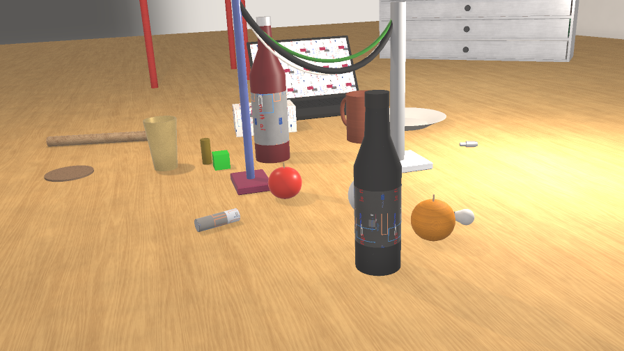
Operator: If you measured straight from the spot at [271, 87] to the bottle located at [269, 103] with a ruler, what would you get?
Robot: 3.3 cm
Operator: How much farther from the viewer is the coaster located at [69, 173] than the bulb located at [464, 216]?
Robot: 33.5 cm
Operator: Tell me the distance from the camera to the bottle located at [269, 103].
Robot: 114.5 cm
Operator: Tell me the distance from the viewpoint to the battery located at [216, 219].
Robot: 86.4 cm
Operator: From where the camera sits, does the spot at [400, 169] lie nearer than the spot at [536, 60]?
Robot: yes
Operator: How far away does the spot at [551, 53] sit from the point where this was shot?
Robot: 242.2 cm
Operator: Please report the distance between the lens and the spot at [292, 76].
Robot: 179.7 cm
